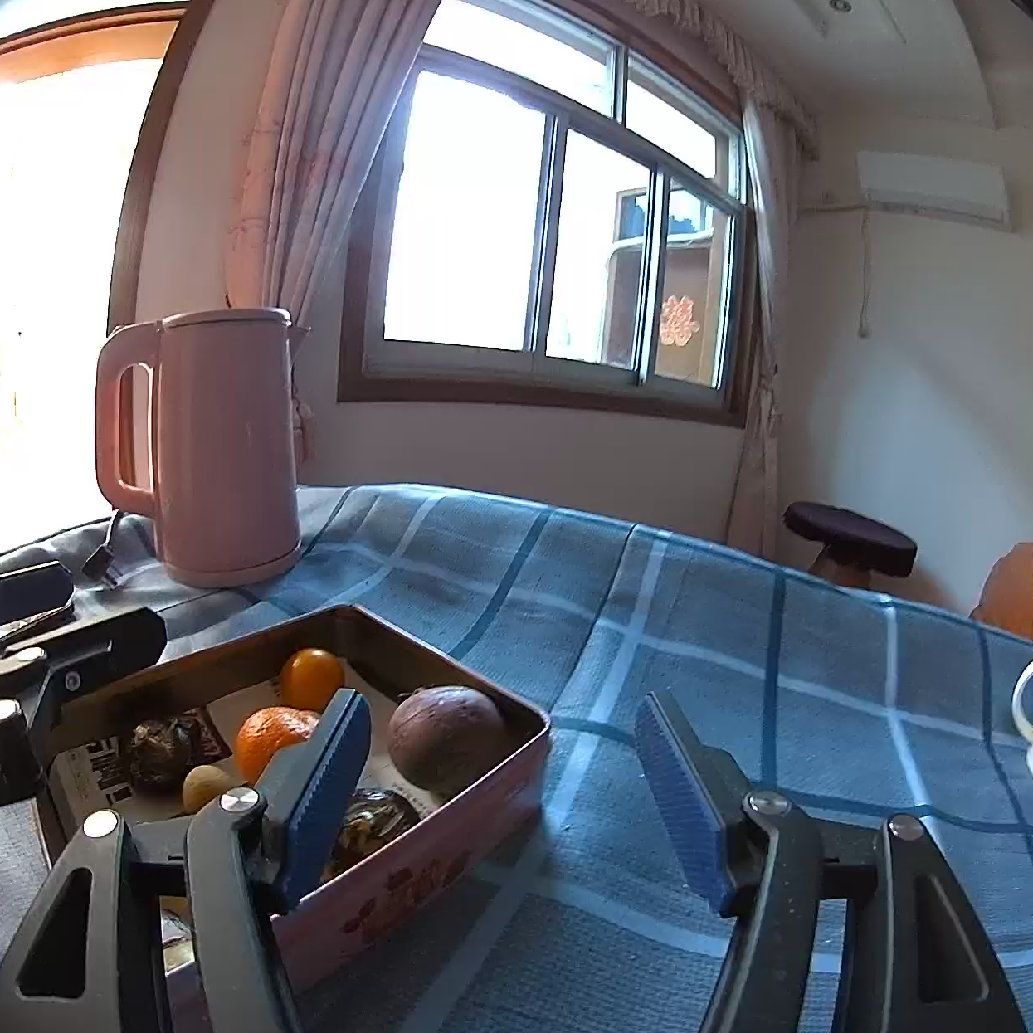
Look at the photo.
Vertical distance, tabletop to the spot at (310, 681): 21mm
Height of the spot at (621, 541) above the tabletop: 44mm
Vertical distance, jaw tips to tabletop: 92mm
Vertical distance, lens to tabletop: 177mm
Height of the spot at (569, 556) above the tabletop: 29mm
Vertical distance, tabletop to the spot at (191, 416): 125mm
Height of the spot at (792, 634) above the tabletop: 23mm
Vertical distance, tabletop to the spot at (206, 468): 83mm
